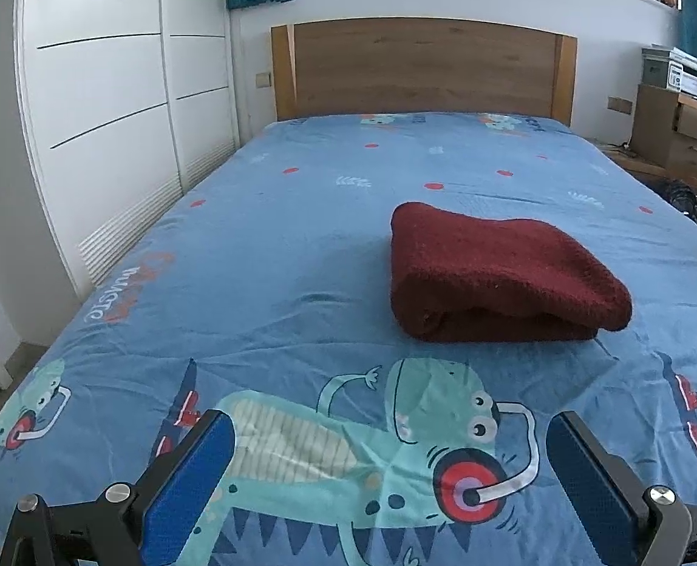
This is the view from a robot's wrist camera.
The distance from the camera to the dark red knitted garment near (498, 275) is 34 cm.
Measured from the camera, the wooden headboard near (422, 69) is 168 cm away.
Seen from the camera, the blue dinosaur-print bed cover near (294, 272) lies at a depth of 53 cm.
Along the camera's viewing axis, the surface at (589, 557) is 18 cm out.
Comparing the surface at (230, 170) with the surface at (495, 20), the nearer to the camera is the surface at (230, 170).
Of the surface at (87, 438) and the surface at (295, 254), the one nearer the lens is the surface at (87, 438).
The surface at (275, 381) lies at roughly 37 cm from the camera.
